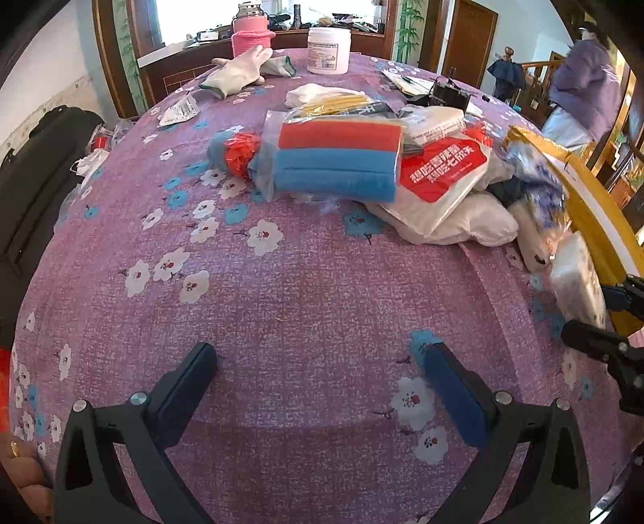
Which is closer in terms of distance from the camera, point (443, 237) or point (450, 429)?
point (450, 429)

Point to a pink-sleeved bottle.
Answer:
(251, 36)

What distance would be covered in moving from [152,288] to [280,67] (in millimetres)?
445

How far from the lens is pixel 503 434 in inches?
1.79

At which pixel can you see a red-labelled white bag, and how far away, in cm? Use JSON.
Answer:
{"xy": [442, 173], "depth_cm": 14.1}

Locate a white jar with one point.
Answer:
[328,50]

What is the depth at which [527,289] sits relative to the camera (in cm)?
13.4

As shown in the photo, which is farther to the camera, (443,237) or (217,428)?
(443,237)

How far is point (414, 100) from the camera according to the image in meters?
0.294

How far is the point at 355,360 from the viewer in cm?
11.2

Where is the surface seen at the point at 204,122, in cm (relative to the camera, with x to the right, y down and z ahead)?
(-15.0, -19.2, 25.0)

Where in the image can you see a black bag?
(36, 169)

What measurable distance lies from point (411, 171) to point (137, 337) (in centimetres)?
20.2

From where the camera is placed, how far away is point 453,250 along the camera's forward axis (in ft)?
0.488

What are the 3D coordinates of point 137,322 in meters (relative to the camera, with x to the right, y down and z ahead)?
(-0.110, 0.030, 0.116)

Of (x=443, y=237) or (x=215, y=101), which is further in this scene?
(x=215, y=101)

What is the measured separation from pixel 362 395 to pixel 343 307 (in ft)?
0.150

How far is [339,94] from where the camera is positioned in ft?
0.771

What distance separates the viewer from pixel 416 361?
11.1cm

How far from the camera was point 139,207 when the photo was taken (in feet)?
0.547

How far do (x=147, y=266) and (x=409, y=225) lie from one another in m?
0.169
